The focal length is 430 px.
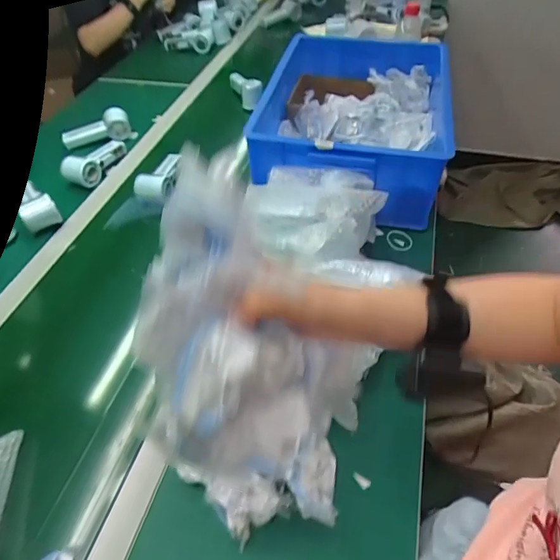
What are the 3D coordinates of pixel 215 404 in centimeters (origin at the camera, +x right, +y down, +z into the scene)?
(-4.4, 8.5, 29.6)

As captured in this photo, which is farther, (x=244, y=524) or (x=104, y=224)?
(x=104, y=224)

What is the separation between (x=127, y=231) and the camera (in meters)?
0.900

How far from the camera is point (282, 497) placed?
1.574 feet

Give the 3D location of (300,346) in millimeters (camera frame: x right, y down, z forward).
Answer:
(16, 51, 332)

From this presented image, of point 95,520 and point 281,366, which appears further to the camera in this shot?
point 95,520

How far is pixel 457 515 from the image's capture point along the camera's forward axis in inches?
16.53

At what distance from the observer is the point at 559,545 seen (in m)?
0.193

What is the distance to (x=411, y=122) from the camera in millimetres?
926

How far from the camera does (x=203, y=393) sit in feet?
0.966

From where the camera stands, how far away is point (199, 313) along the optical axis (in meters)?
0.295

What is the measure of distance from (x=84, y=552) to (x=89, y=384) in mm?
562

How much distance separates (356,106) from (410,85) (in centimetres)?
20.7

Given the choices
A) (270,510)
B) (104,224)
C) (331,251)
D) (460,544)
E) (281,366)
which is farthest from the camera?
(104,224)

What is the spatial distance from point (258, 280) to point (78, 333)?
0.796 meters

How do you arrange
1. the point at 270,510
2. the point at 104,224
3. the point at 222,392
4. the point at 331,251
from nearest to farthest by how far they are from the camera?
the point at 222,392, the point at 270,510, the point at 331,251, the point at 104,224

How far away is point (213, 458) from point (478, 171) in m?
2.093

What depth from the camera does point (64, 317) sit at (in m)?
0.952

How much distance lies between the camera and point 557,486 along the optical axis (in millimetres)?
207

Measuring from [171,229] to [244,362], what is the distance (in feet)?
0.351

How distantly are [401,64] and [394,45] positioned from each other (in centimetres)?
5.2

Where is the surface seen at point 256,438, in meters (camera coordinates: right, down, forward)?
(-0.018, 0.121, 0.328)

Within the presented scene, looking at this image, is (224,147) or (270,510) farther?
(224,147)
